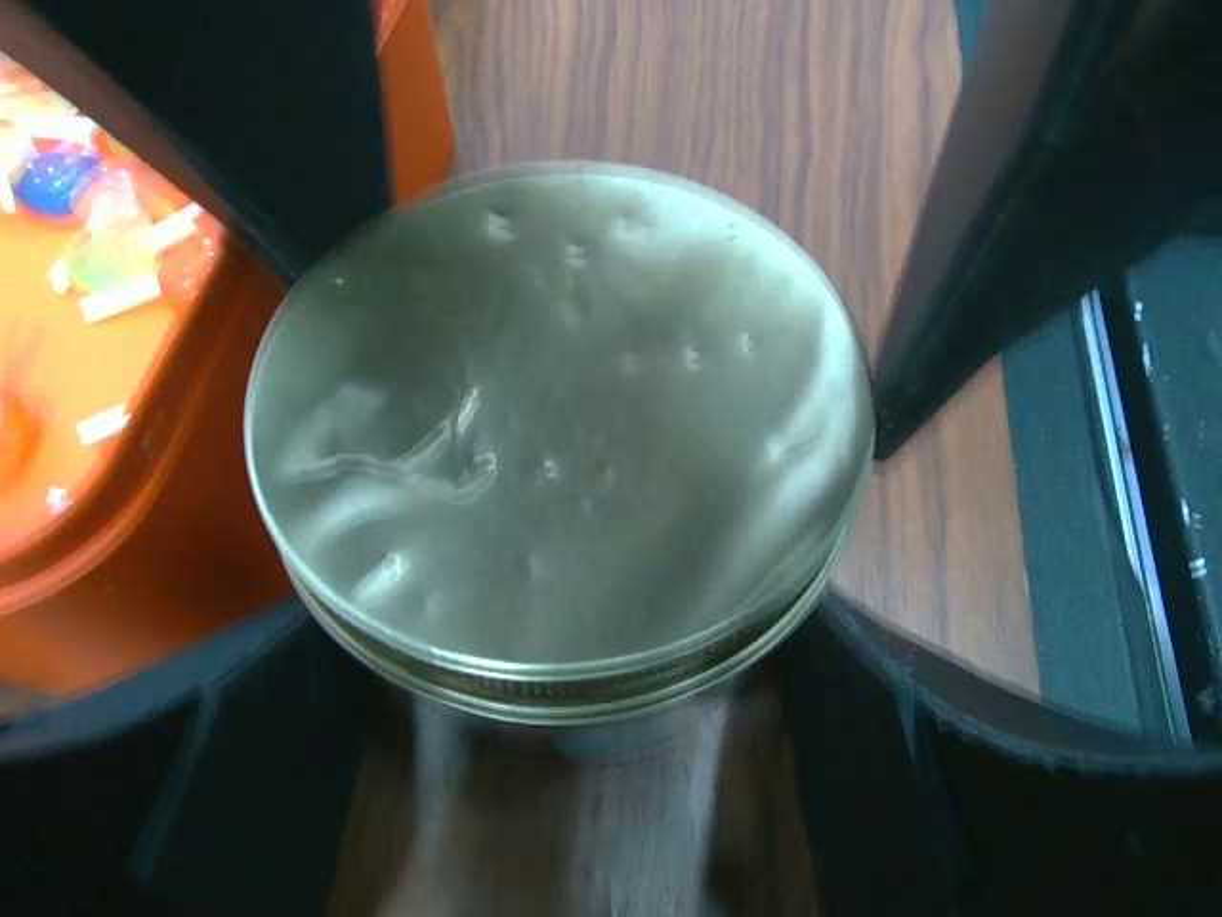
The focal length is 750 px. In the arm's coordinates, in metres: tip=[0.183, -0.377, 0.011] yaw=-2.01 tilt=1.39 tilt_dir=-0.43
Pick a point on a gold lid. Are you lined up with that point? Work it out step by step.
Gold lid: at (554, 421)
Going straight down, the gripper lands at: (582, 587)
Gap right in the picture ≈ 0.001 m
Gap up in the picture ≈ -0.003 m
Picture right, in the arm's axes = (cos(yaw), sin(yaw)) = (cos(-2.01), sin(-2.01)) = (-0.425, -0.905)
Picture up, in the arm's axes = (-sin(yaw), cos(yaw)) = (0.905, -0.425)
Move = gap right × picture right + gap up × picture up = 0.001 × (-0.425, -0.905) + (-0.003) × (0.905, -0.425) = (-0.003, 0.000) m
Target = tip + move = (0.183, -0.377) + (-0.003, 0.000) = (0.180, -0.377) m
Distance to move = √((-0.003)² + 0.000²) = 0.003 m
Lined up (within 0.02 m)? 0.003 < 0.02, so yes
